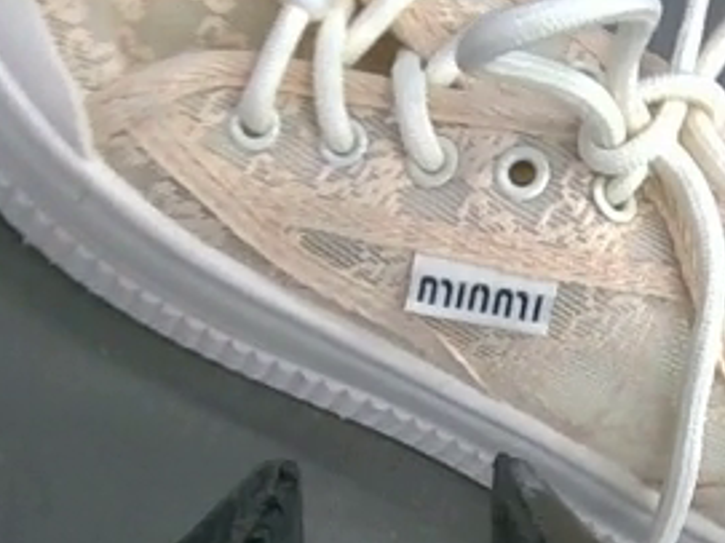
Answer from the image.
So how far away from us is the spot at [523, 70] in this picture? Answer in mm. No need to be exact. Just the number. 157
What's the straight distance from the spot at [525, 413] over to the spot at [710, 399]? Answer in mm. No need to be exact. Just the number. 33
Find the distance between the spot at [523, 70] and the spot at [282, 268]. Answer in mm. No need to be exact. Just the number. 54
